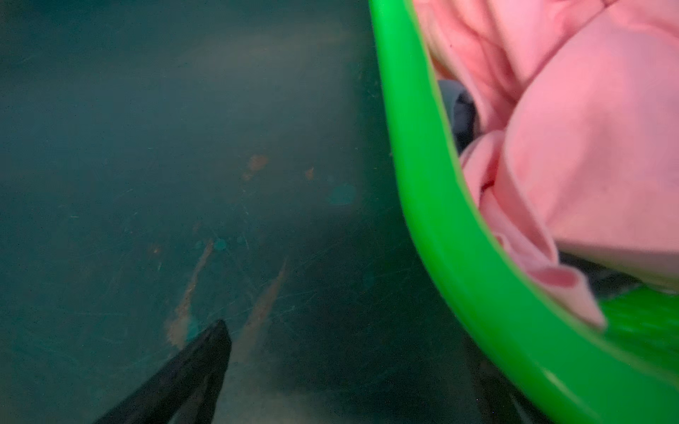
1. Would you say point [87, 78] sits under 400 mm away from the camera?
yep
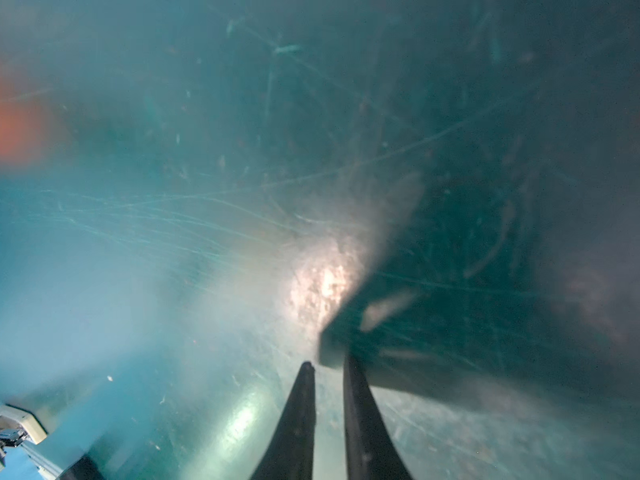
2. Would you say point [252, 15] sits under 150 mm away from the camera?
yep
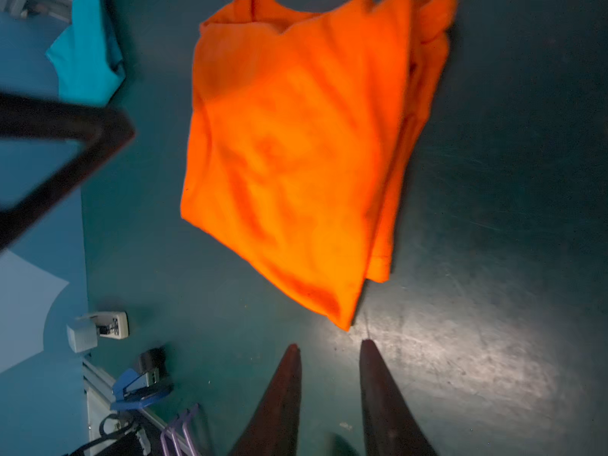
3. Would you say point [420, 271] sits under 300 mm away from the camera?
yep
